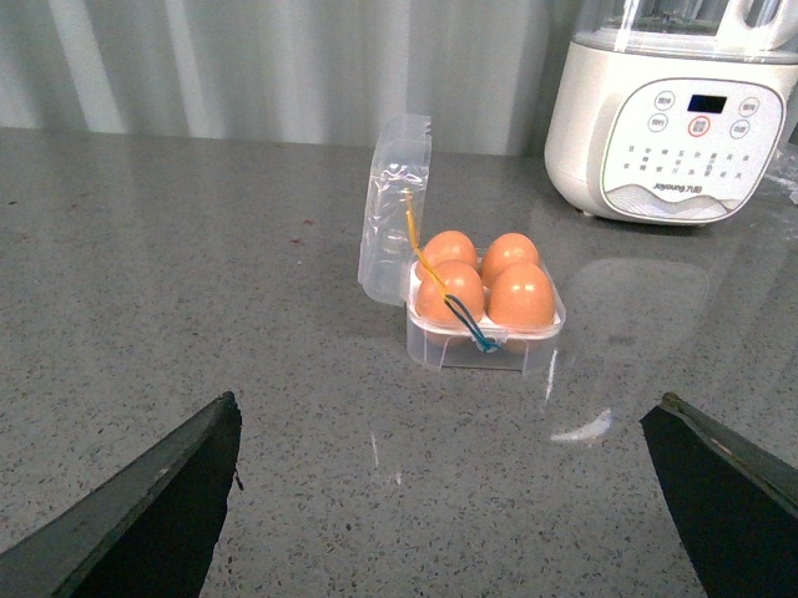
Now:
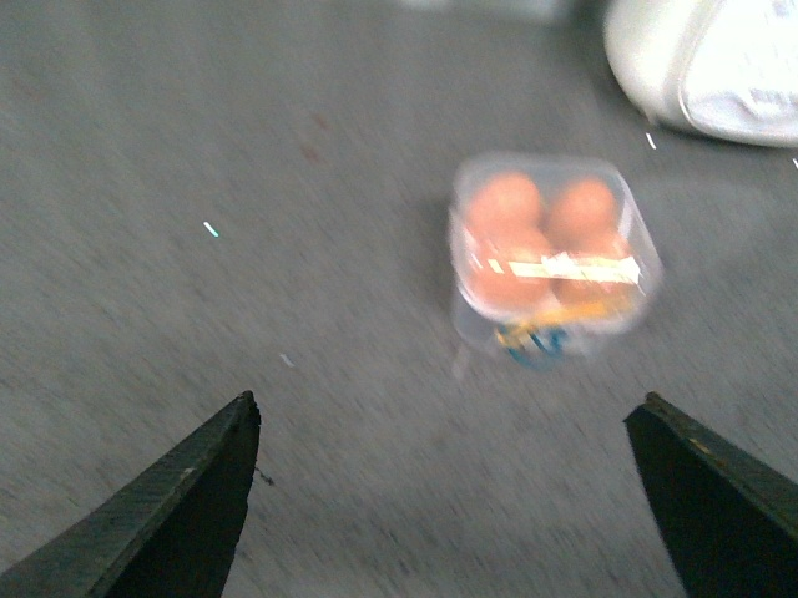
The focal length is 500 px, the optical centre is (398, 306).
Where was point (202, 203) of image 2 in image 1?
[205, 274]
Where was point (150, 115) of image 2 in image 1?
[170, 219]
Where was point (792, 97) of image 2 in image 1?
[690, 186]
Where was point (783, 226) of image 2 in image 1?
[702, 283]
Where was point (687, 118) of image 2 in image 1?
[610, 206]
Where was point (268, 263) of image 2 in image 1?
[254, 312]
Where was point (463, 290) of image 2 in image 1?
[412, 317]
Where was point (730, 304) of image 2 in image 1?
[654, 337]
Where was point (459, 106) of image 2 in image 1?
[425, 210]
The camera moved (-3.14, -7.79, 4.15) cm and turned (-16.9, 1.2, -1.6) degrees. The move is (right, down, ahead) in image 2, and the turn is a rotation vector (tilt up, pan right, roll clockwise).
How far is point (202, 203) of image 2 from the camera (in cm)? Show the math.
Same point in image 1: (205, 274)
Lens distortion: small
Corrected for the turn = (205, 274) rotated by (16.9, -1.2, 1.6) degrees = (182, 111)
Disparity in y = 111 - 203 = -92 px
Pixels from centre = 111 - 306 = -195 px
Depth = (focal length * move down - pixels from centre * move ahead) / disparity = (500 * (-7.79) - (-195) * 4.15) / (-92) = (-3895 - (-809.25)) / (-92) = -3085.75 / (-92) = 33.5 cm
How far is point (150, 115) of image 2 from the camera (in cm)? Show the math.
Same point in image 1: (170, 219)
Lens distortion: small
Corrected for the turn = (170, 219) rotated by (16.9, -1.2, 1.6) degrees = (137, 44)
Disparity in y = 44 - 115 = -71 px
Pixels from centre = 44 - 306 = -262 px
Depth = (focal length * move down - pixels from centre * move ahead) / disparity = (500 * (-7.79) - (-262) * 4.15) / (-71) = (-3895 - (-1087.3)) / (-71) = -2807.7 / (-71) = 39.5 cm
